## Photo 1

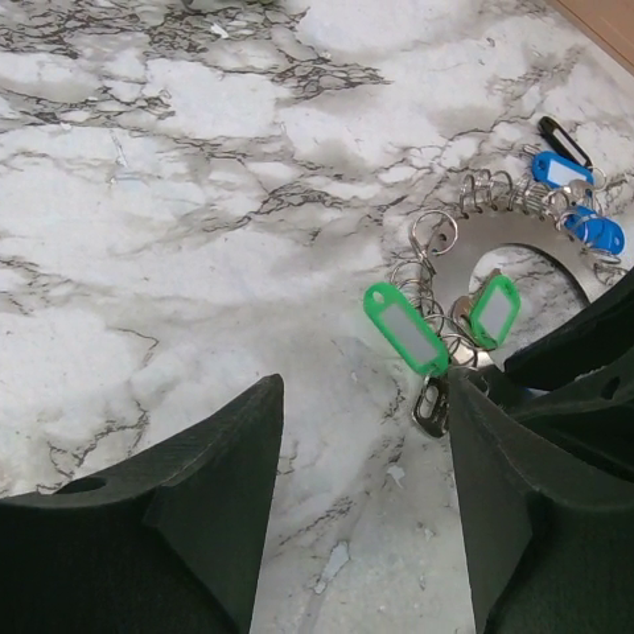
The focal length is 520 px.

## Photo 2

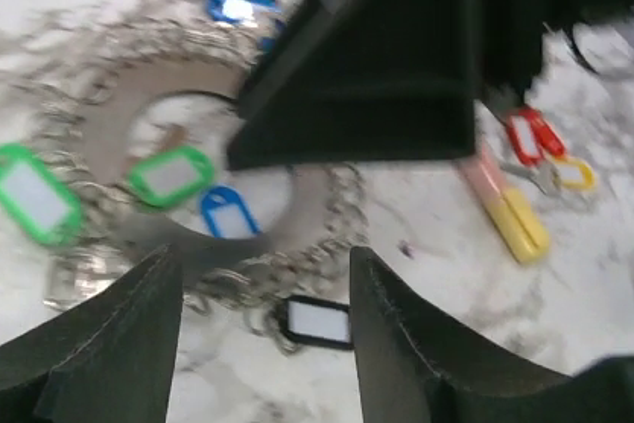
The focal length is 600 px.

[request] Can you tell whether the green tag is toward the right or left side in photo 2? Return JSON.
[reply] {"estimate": "left"}
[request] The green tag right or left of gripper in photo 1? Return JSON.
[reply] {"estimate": "right"}
